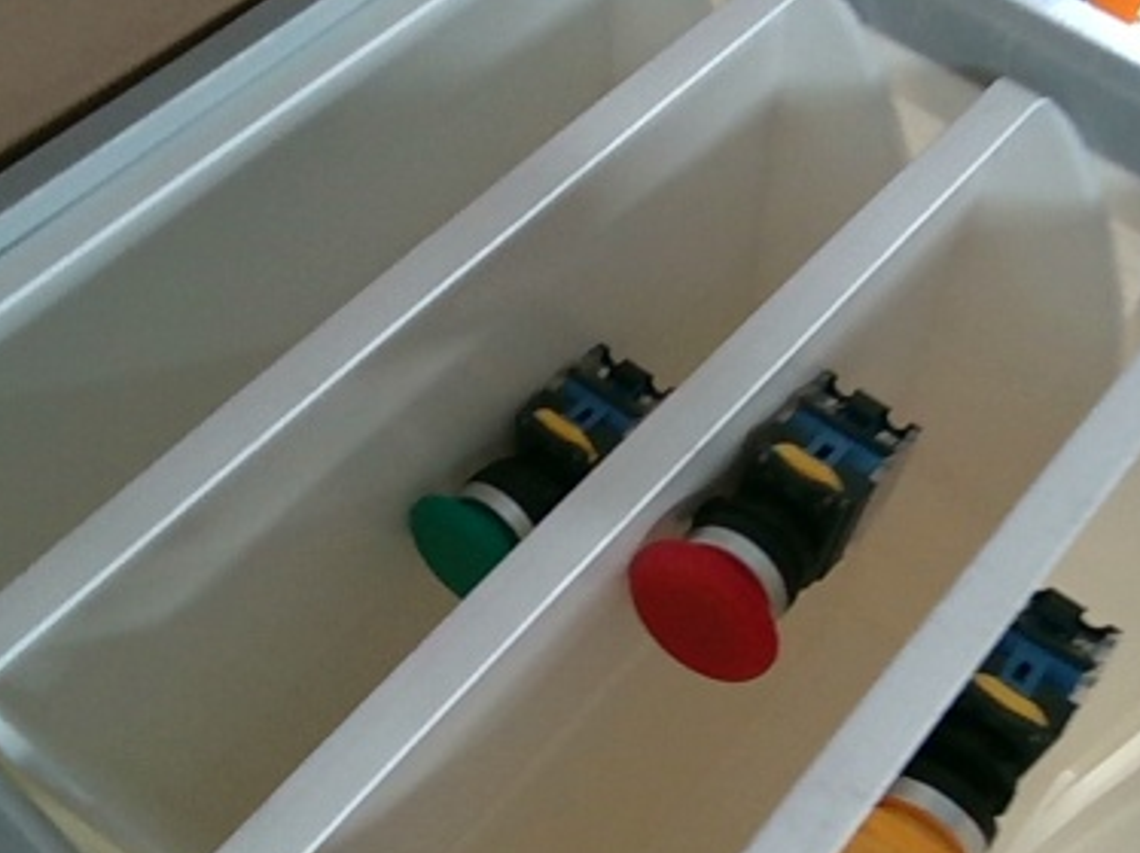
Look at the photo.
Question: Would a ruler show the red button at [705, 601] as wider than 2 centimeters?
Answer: yes

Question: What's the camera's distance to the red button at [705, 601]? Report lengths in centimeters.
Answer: 23.5

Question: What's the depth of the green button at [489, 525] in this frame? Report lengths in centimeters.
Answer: 25.0

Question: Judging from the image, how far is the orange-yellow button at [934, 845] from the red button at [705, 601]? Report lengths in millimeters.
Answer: 63

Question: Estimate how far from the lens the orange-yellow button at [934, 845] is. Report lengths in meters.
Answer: 0.222

